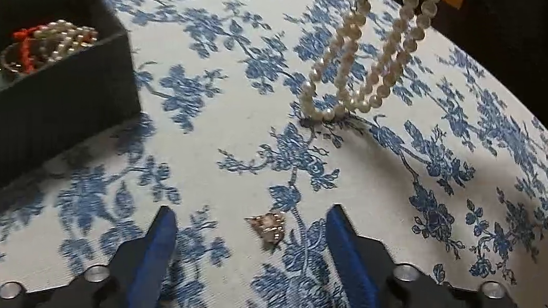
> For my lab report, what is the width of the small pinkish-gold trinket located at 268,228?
I'd put it at 1.5 cm.
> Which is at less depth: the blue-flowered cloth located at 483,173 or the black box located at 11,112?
The black box is nearer the lens.
